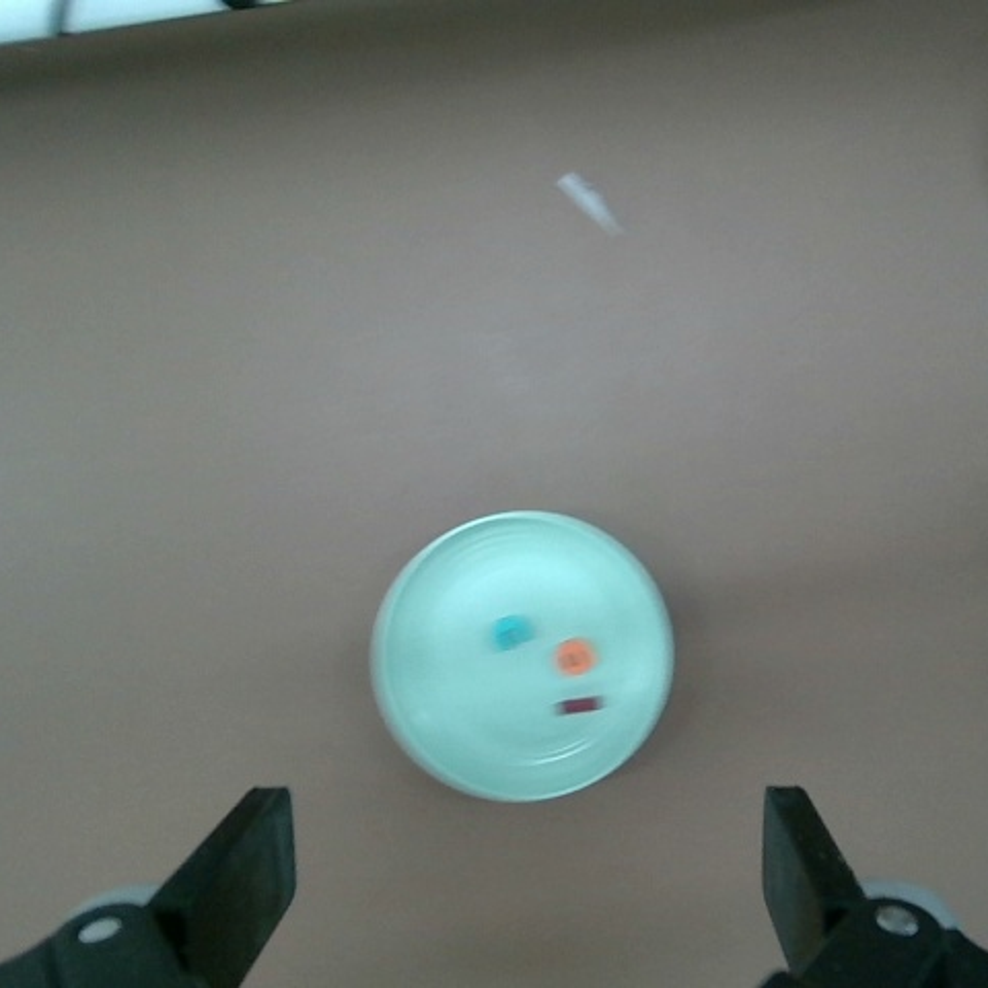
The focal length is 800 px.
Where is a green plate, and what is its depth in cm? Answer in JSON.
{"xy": [521, 637], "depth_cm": 55.3}
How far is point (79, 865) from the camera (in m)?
0.56
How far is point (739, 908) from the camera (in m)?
0.57
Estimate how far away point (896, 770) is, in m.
0.57
